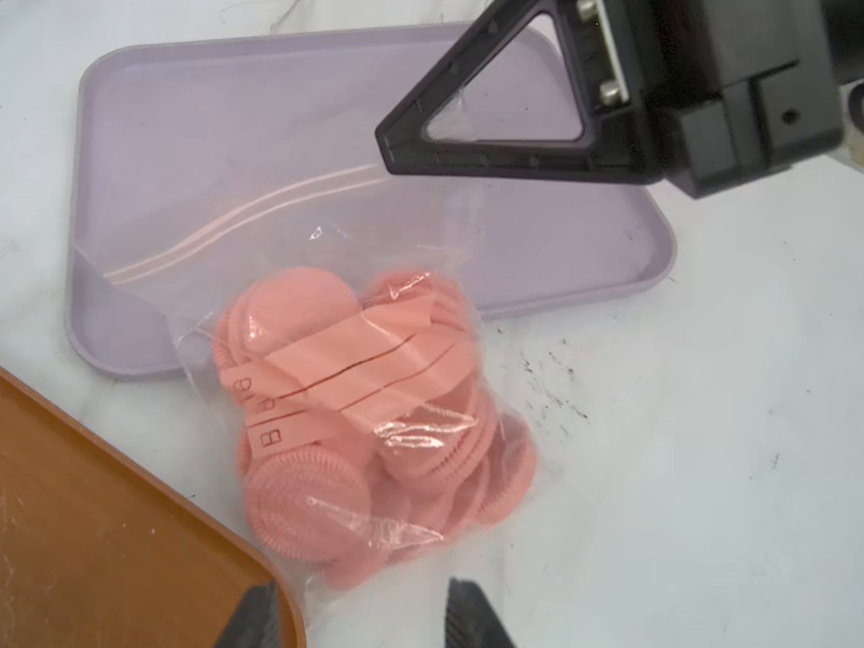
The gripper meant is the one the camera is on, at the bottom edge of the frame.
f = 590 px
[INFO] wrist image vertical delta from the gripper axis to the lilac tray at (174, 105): up by 0.8 in
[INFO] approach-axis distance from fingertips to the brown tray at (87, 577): 3.2 in
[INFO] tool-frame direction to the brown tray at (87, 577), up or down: down
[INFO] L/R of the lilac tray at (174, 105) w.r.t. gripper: left
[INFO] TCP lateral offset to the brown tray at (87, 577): left by 4.0 in
